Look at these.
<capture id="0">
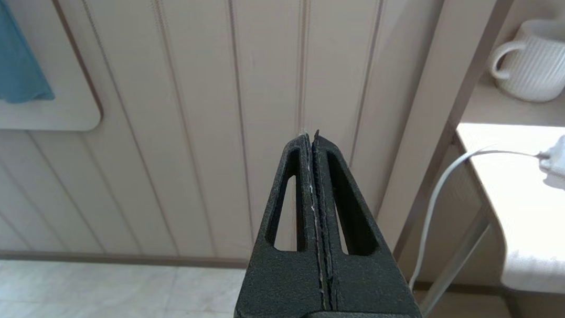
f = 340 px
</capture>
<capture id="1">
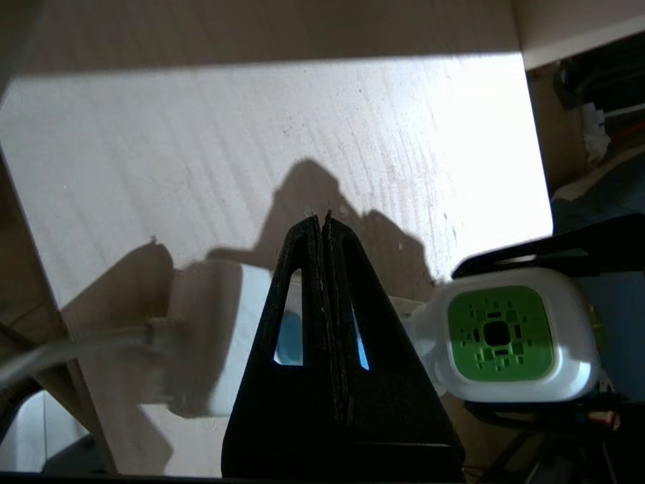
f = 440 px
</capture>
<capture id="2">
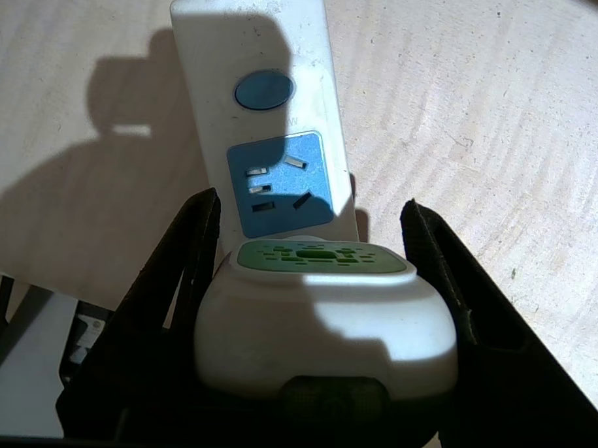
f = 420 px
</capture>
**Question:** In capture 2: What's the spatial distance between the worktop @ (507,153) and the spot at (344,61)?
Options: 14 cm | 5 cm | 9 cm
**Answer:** 9 cm

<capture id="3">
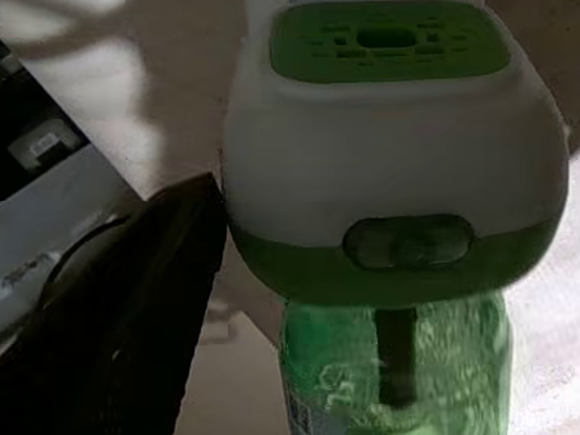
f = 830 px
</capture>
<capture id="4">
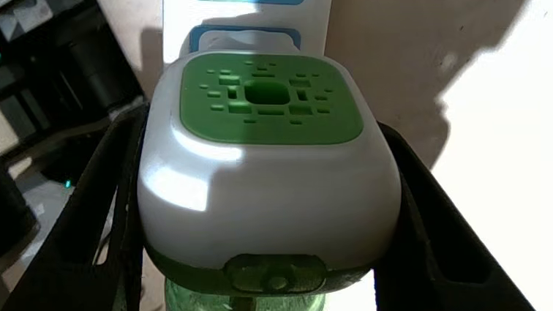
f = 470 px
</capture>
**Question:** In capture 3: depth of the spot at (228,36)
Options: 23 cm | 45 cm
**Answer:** 23 cm

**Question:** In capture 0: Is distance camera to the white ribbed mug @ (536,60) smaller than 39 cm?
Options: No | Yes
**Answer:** No

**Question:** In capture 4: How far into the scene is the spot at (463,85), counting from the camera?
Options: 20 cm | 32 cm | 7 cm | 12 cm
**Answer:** 20 cm

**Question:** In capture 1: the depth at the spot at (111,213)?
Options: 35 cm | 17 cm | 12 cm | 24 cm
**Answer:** 17 cm

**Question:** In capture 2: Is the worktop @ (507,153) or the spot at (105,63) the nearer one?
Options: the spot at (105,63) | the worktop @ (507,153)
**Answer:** the spot at (105,63)

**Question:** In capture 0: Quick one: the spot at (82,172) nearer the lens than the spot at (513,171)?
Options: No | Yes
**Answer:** No

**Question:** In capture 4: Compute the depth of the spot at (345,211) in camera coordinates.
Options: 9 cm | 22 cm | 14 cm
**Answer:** 9 cm

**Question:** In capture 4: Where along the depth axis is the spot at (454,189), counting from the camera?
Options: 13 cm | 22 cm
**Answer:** 22 cm

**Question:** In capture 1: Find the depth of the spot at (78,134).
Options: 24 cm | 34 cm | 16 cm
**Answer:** 16 cm

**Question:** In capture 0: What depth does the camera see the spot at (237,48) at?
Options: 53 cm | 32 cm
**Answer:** 53 cm

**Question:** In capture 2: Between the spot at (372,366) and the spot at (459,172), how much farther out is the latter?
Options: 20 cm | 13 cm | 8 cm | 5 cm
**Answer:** 13 cm

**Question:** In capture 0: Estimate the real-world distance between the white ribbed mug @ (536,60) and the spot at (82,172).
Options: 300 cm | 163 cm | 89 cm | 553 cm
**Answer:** 89 cm

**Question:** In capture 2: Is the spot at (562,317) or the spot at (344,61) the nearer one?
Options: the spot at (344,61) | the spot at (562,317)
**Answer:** the spot at (344,61)

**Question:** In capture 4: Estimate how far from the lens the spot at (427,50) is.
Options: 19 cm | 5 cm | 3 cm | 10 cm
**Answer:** 19 cm

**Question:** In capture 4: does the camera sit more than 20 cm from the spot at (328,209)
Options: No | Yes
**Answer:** No

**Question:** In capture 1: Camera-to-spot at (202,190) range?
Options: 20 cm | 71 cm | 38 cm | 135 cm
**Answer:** 20 cm

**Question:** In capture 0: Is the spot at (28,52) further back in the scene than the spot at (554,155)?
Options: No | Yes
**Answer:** Yes

